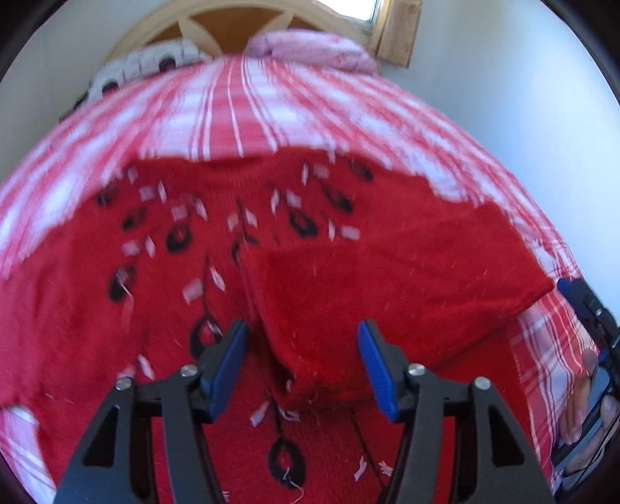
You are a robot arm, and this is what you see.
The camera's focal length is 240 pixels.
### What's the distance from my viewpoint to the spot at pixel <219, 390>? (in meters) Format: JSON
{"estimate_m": 0.07}

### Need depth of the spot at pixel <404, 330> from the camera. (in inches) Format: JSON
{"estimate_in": 5}

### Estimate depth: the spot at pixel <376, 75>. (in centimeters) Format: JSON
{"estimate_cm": 93}

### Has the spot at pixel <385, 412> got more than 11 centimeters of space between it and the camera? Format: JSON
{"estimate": false}

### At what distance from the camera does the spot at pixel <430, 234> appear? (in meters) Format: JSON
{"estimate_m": 0.17}

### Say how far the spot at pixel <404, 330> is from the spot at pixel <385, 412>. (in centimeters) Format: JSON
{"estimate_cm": 7}

